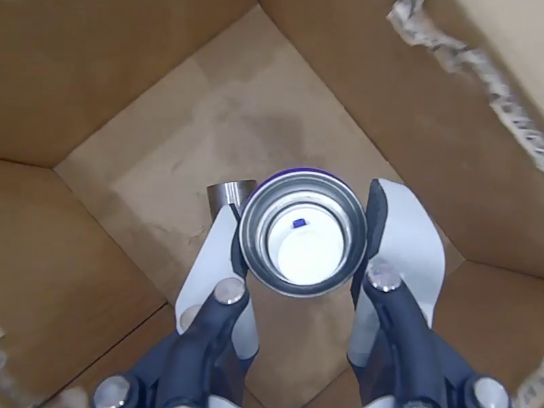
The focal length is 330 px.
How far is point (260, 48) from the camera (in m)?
0.28
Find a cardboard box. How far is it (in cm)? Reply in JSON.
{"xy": [527, 88], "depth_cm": 13.7}
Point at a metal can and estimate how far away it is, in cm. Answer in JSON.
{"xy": [303, 221], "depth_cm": 10.3}
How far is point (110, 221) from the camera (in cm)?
26.4
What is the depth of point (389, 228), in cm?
9.5
